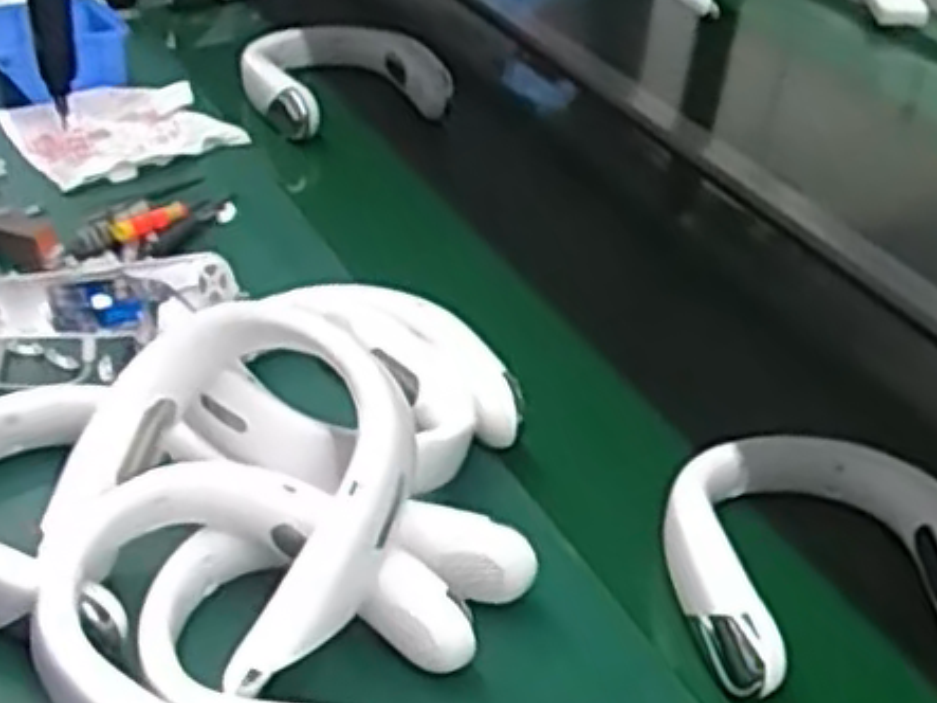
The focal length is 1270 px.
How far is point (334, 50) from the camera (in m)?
1.297
